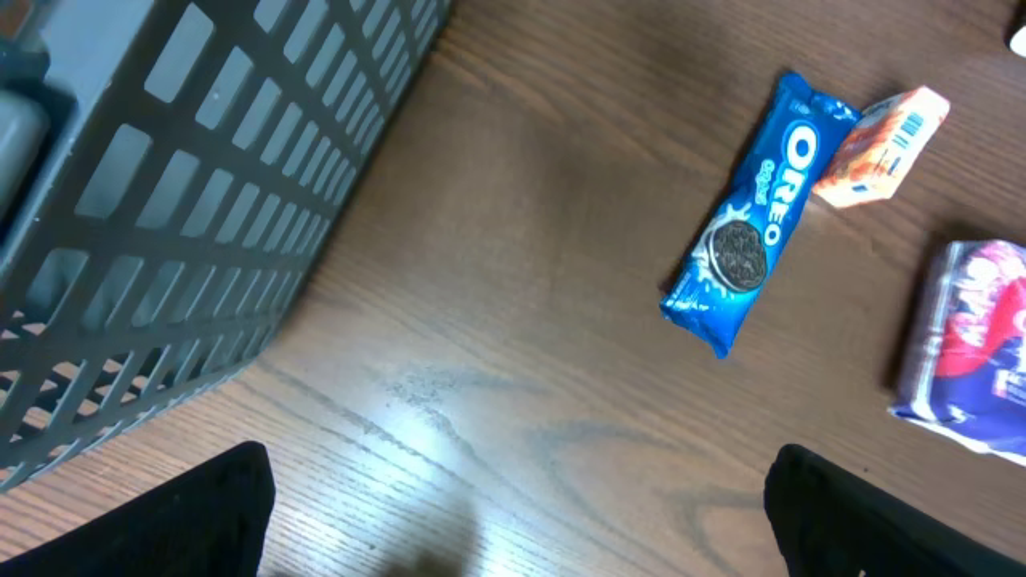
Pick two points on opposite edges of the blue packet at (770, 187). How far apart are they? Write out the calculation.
Actual size ~ 19.0 cm
Endpoints: (691, 328), (823, 94)
Size in the image = sqrt((823 - 691)**2 + (328 - 94)**2) = 269 px
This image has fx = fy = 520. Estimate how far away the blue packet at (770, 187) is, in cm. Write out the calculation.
Depth = focal length * actual size / size in the image = 520 * 19.0 / 269 = 36.7 cm
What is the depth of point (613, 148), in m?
0.37
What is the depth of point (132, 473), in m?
0.35
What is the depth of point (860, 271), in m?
0.38
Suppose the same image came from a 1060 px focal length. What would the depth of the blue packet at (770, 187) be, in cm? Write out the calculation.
Depth = focal length * actual size / size in the image = 1060 * 19.0 / 269 = 74.9 cm
